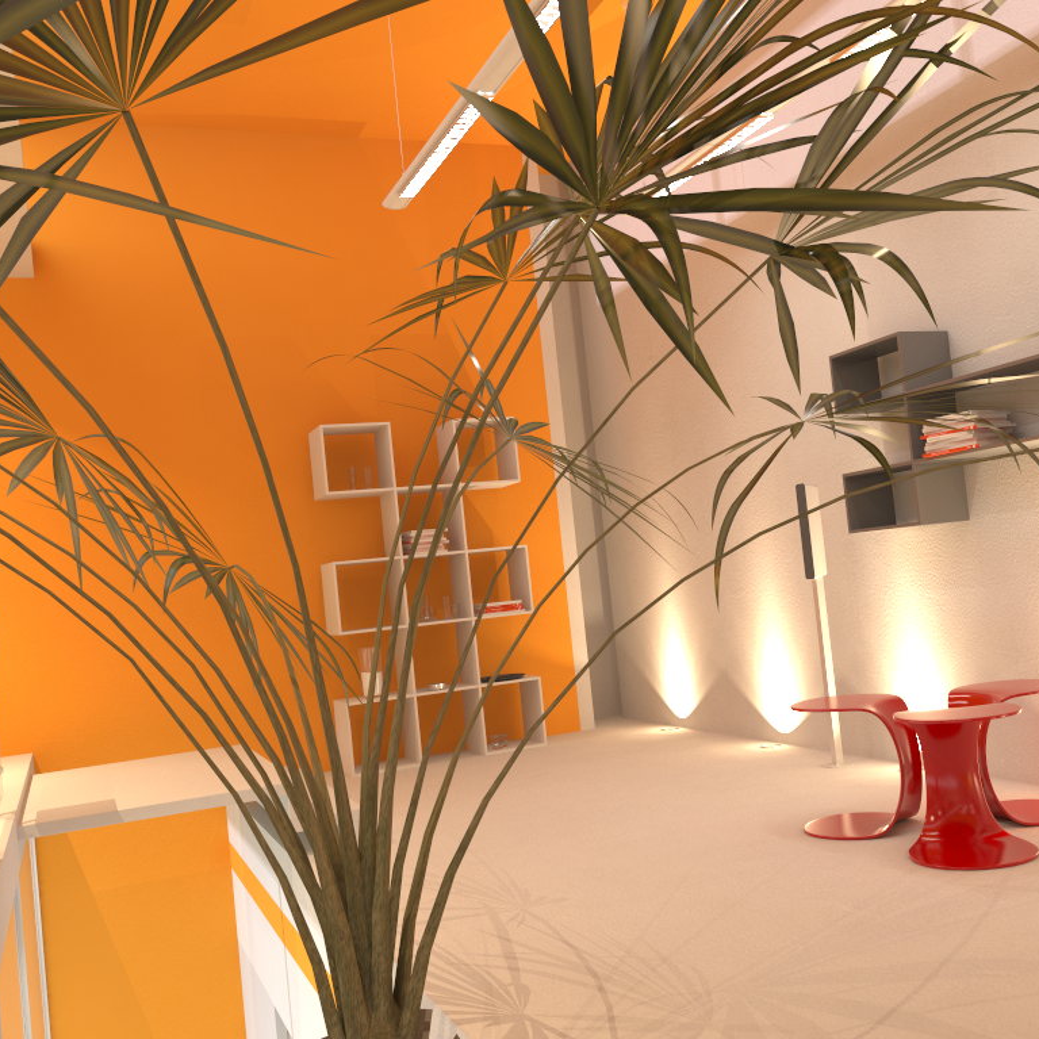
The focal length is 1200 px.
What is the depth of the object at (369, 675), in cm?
698.9
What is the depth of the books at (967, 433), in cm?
467.6
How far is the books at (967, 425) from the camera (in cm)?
468.2
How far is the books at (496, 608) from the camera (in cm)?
727.4
